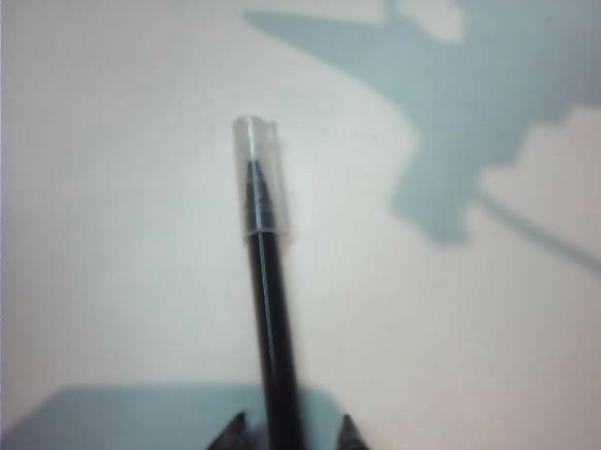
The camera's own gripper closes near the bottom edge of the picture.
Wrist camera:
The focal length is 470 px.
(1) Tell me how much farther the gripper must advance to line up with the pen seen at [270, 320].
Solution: about 0.9 in
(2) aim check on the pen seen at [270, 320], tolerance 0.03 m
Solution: yes
